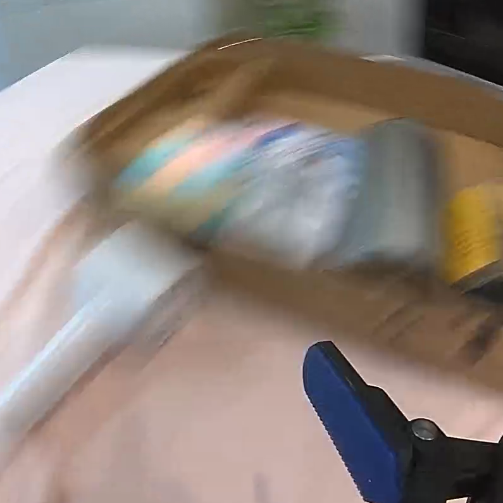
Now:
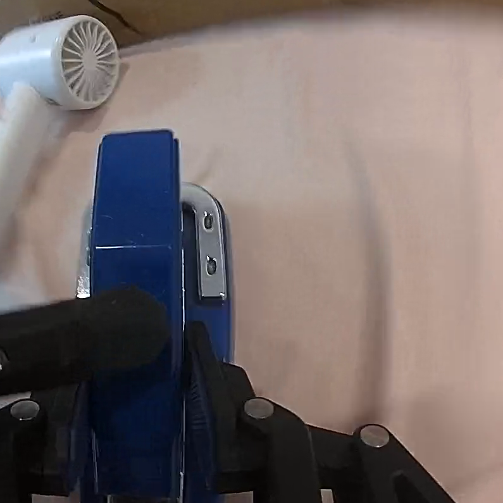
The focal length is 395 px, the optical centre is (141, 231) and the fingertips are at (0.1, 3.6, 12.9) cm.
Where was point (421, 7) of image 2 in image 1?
[446, 372]
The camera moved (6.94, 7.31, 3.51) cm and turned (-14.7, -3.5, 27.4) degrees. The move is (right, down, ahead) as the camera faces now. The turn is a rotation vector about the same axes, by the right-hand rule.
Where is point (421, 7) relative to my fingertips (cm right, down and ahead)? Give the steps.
Match in image 1: (446, 372)
Lens distortion: too large to triangulate
Depth by eye ≈ 16.1 cm
Right of the camera ≈ 16.6 cm
Down from the camera ≈ -13.3 cm
From the fingertips = (right, down, depth) - fingertips = (16.6, -13.3, 16.1) - (0.1, 3.6, 12.9) = (16.5, -16.9, 3.2) cm
Between the fingers? no
